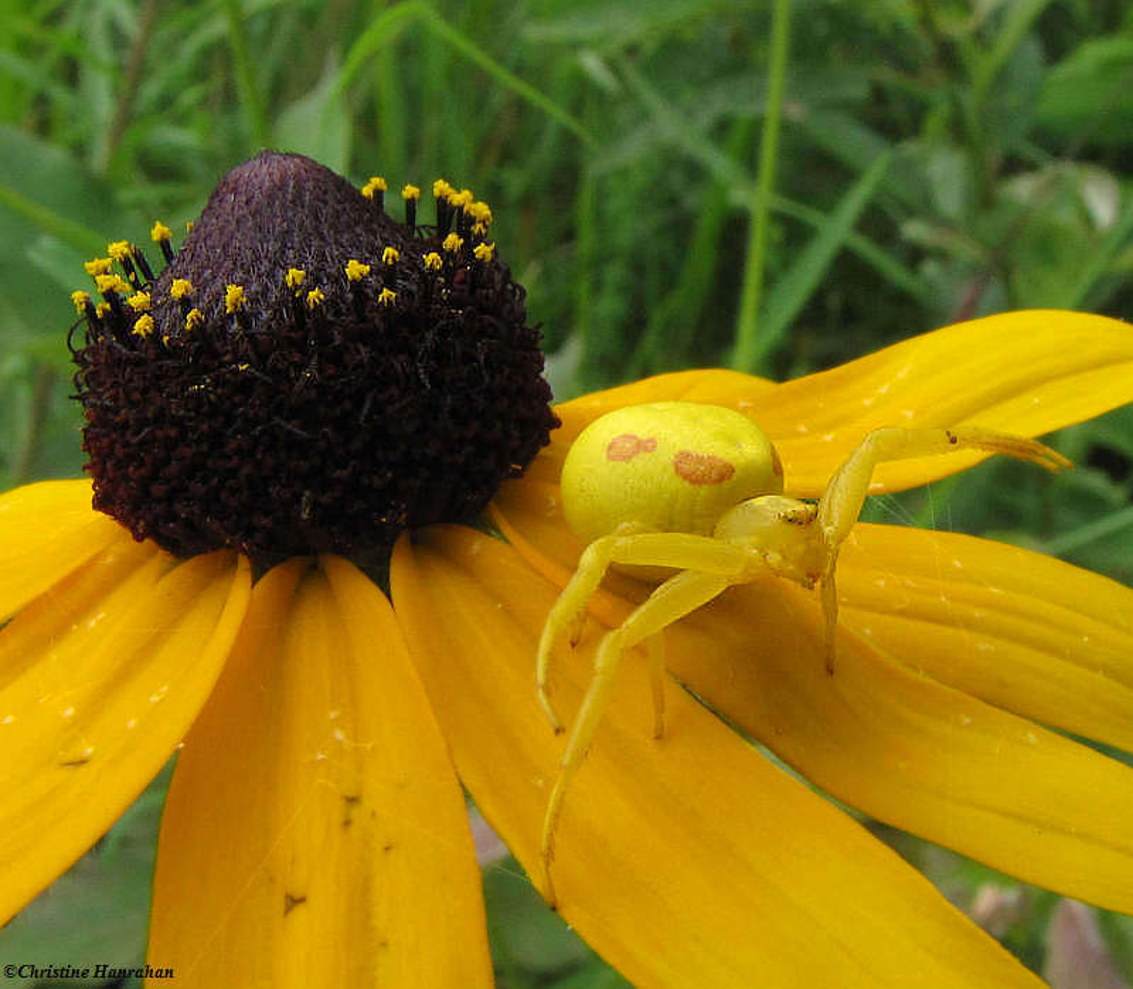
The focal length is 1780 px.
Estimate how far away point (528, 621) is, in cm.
5.8
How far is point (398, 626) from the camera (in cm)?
5.6
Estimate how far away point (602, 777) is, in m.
0.052
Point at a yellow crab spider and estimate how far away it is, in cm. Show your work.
Position in the image: (701, 534)
Opposite edges: (536, 666), (982, 428)
Apparent size = √((982 - 536)² + (666 - 428)²) = 506 px
Actual size ≈ 1.6 cm
Distance from the camera = focal length × actual size / apparent size = 1780 × 1.6 / 506 = 5.6 cm
